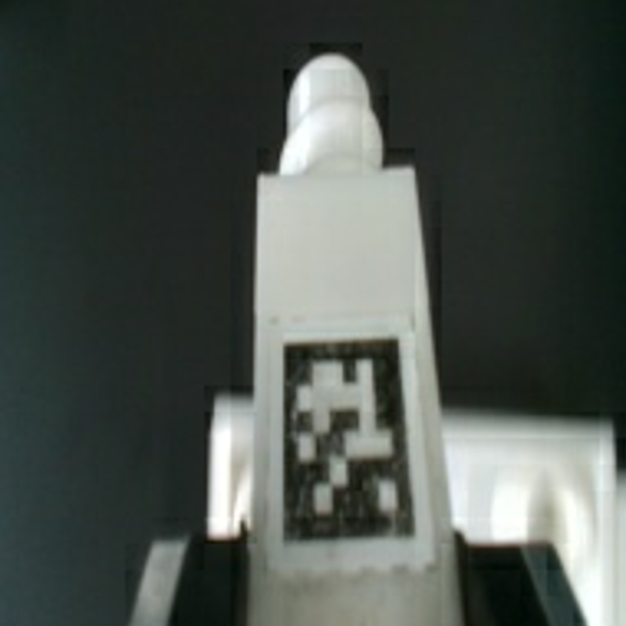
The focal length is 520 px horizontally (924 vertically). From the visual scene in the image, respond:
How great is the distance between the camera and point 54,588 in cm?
22.4

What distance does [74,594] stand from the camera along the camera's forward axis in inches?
8.84

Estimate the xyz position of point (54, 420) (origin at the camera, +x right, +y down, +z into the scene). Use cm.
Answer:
(-11.1, 2.6, 22.5)

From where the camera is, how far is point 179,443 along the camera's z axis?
0.755 feet

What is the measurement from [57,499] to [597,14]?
0.282 metres

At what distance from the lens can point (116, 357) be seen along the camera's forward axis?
0.229m

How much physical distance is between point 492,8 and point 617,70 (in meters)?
0.065

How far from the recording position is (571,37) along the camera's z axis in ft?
0.833

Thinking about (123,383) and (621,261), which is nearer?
(123,383)

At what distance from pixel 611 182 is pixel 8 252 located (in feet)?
0.912

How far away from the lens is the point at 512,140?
0.249m

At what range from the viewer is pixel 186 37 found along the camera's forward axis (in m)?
0.236

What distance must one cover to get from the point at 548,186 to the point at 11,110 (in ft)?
0.806

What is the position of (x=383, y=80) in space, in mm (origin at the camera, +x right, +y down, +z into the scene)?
(33, -61, 244)

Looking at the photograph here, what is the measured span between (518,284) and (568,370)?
33 millimetres

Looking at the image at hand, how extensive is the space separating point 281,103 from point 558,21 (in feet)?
0.451

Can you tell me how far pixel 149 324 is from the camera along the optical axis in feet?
0.755

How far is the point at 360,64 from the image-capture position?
0.243m

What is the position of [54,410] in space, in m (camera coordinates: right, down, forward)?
(-0.111, 0.023, 0.225)

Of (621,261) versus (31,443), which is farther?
(621,261)

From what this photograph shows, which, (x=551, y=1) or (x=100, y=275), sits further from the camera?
(x=551, y=1)
